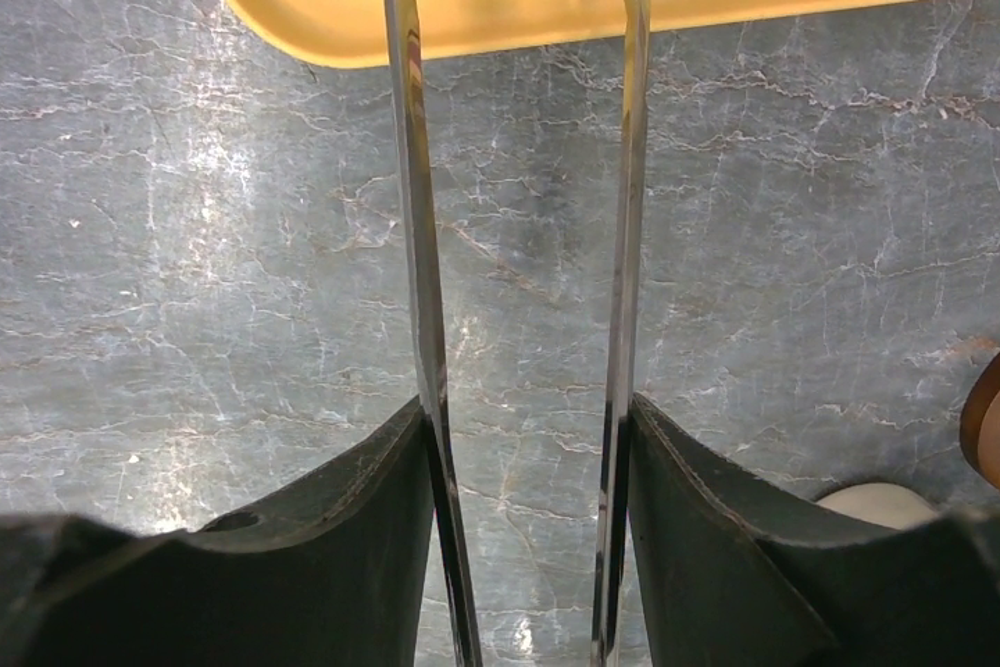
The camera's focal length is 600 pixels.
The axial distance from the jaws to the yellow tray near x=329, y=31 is 0.095 m.
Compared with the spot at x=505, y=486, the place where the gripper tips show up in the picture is higher.
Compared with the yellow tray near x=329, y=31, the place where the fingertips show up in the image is lower.
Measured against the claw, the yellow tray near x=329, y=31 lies left.
